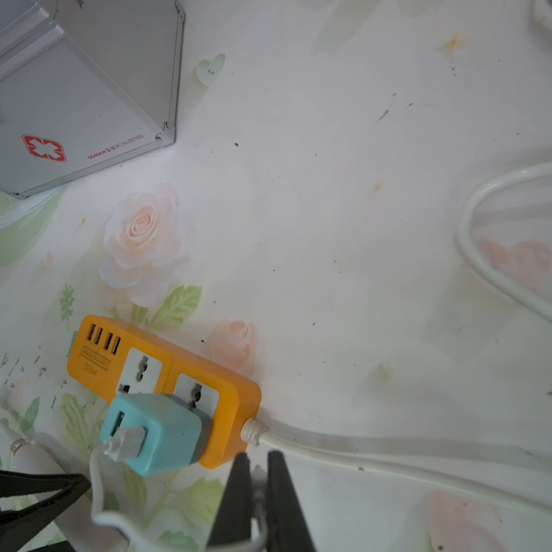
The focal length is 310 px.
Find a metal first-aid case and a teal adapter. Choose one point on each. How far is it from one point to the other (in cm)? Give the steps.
Metal first-aid case: pixel (28, 90), depth ≈ 25.2 cm
Teal adapter: pixel (175, 428), depth ≈ 16.5 cm
Gap in the image plane ≈ 26.3 cm
Depth gap = 25.2 − 16.5 = 8.7 cm
Total distance = √(gap in the image plane² + depth gap²) = √(26.3² + 8.7²) = 27.7 cm
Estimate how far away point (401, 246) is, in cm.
19.8
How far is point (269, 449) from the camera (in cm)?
20.3
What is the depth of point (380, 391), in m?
0.18
